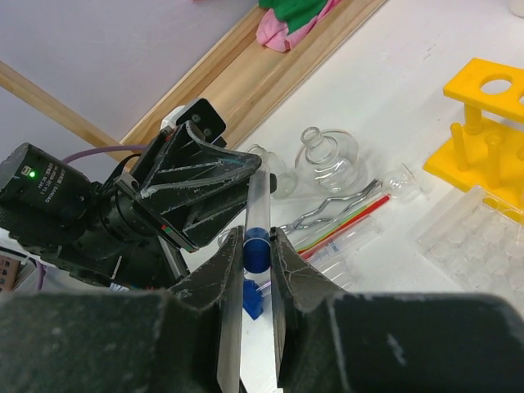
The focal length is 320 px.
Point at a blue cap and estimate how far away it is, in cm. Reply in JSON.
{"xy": [256, 248], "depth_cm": 12.8}
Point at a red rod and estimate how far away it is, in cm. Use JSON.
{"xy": [348, 223], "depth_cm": 36.6}
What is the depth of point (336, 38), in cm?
52.1
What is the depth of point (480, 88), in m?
0.267
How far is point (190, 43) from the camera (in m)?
0.654
